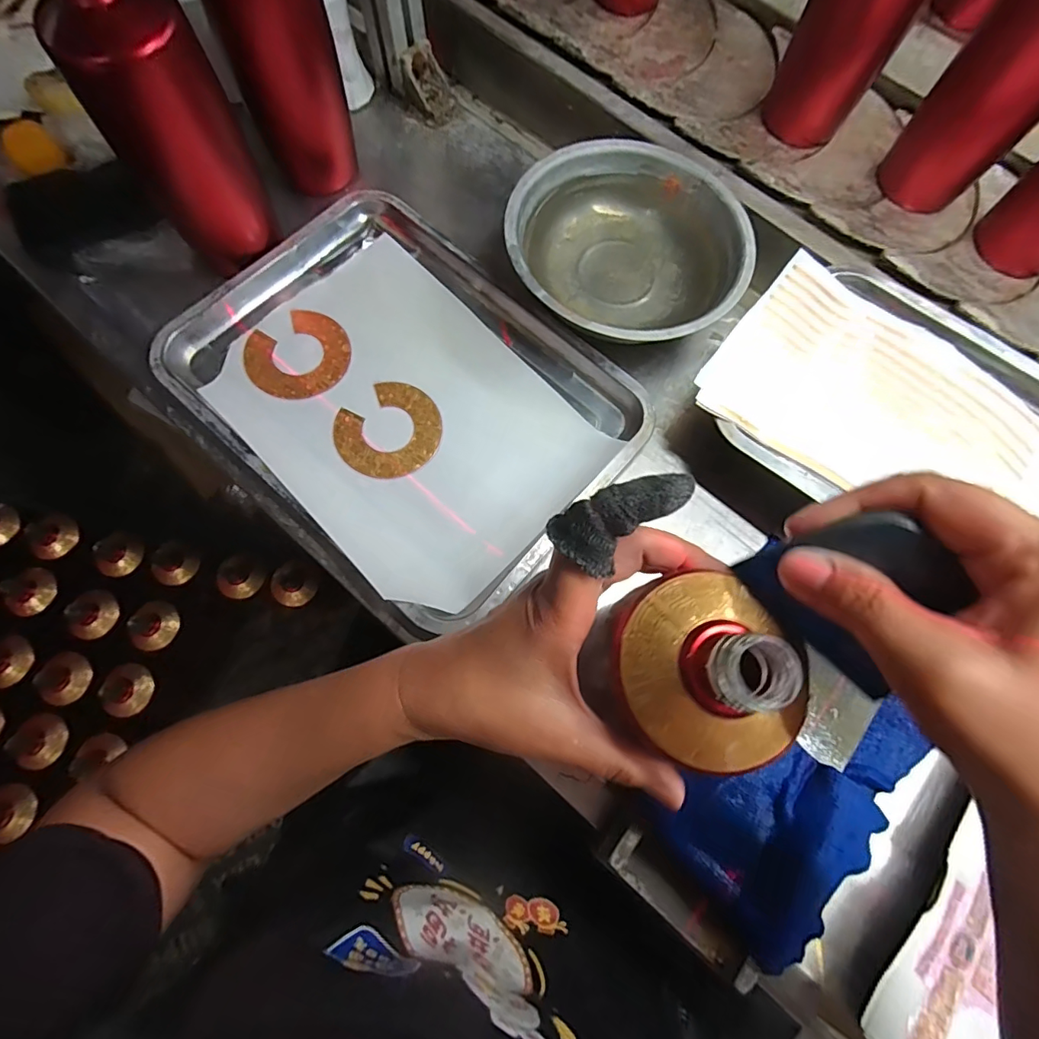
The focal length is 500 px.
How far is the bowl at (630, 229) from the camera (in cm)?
41.7
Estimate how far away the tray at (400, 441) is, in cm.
39.7
